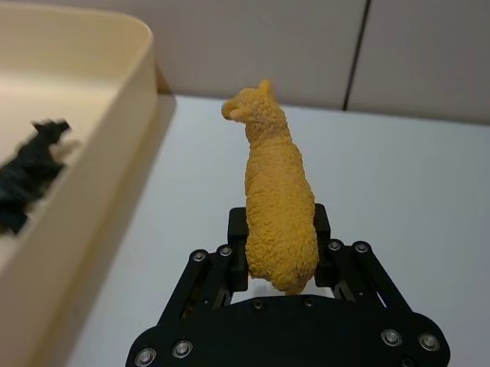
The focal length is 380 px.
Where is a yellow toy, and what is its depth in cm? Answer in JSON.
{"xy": [281, 243], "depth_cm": 14.7}
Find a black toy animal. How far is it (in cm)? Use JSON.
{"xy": [19, 182], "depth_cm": 26.2}
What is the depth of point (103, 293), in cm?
23.2
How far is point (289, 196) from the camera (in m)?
0.16
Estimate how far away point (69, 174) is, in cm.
19.8
